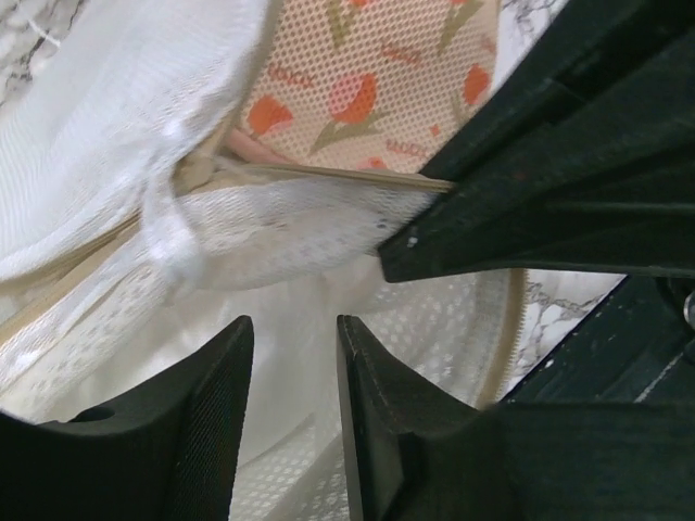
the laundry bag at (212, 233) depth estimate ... 107 mm
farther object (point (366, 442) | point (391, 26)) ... Point (391, 26)
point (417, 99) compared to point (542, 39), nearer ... Point (542, 39)
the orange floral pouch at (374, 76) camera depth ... 225 mm
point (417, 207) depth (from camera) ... 97 mm
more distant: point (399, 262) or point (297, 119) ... Point (297, 119)
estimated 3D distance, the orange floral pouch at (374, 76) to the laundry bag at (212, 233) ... 150 mm
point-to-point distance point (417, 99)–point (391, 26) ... 35 mm
